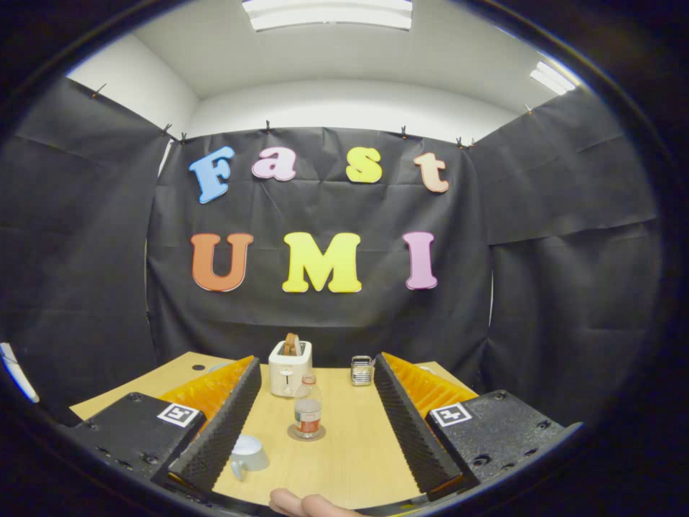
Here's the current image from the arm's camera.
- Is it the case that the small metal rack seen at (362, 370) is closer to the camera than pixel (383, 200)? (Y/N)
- Y
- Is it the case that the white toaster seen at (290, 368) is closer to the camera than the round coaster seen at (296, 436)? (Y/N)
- N
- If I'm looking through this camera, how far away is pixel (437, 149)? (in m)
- 1.219 m
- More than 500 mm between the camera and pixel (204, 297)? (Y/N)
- Y
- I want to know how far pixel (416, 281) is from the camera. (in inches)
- 41.6 in
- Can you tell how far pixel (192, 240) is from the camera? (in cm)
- 97.3 cm
